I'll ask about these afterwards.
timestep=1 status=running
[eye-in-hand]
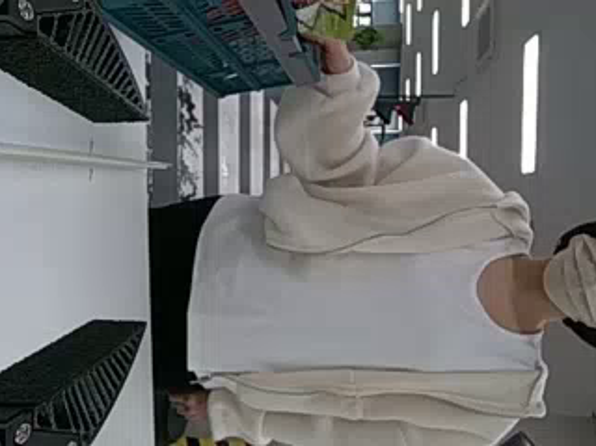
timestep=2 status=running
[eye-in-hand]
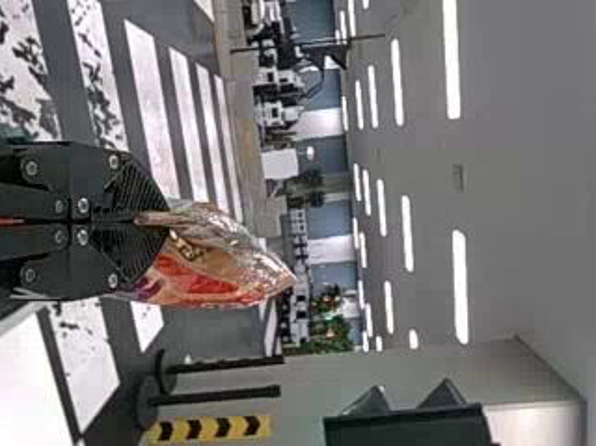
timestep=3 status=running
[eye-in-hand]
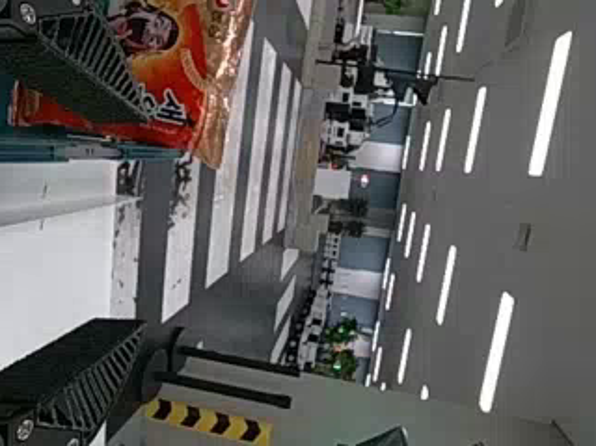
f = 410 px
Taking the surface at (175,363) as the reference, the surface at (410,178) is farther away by 945.8 cm.
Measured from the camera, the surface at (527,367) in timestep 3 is 335.4 cm away.
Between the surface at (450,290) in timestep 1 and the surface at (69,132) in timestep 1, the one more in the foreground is the surface at (69,132) in timestep 1.
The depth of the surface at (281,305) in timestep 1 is 66.1 cm.
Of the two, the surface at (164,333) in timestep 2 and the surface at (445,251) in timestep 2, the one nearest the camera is the surface at (164,333) in timestep 2.
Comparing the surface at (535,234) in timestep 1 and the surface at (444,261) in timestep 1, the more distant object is the surface at (535,234) in timestep 1.
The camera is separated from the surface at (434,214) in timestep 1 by 67.5 cm.
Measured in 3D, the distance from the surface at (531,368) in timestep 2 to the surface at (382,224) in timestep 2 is 604.5 cm.
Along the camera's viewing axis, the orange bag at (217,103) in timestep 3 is 37.5 cm out.
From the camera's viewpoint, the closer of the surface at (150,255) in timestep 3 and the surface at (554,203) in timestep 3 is the surface at (150,255) in timestep 3.
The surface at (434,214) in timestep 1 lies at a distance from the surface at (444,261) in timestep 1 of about 7.9 cm.
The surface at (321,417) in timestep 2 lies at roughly 255.2 cm from the camera.
